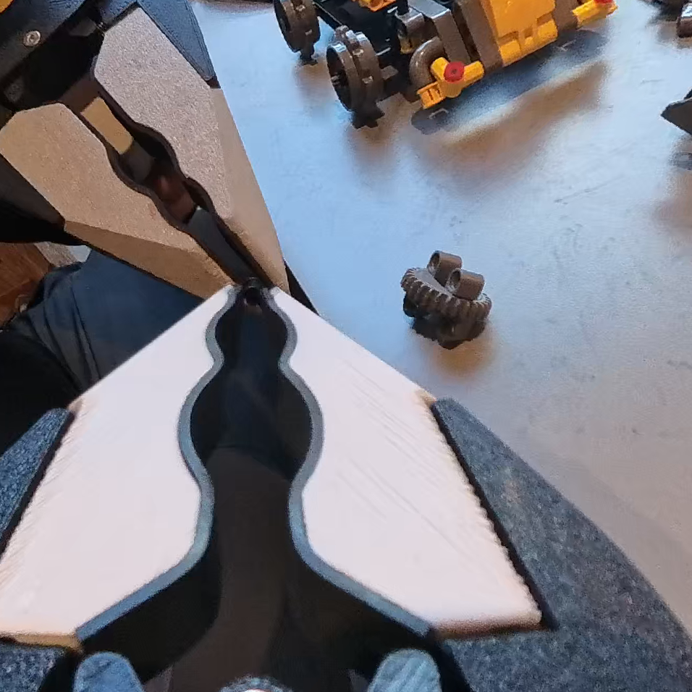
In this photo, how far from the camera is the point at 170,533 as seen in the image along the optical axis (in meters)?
0.07

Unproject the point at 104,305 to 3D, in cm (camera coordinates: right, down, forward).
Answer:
(-17.7, -2.9, 39.6)

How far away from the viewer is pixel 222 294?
0.13 meters

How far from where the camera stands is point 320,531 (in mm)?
75

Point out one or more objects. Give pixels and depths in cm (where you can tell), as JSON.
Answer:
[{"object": "yellow toy vehicle", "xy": [452, 4], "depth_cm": 24.9}, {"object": "axle", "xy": [211, 230]}]

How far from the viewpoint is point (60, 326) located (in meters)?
0.40

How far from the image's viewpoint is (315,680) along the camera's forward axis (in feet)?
0.53

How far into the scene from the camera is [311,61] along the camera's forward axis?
336 mm

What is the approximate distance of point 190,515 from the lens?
7.4cm

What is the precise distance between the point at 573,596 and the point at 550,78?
253 mm

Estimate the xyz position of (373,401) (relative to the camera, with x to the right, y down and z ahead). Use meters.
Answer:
(0.003, 0.009, 0.099)

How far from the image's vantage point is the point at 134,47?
171mm
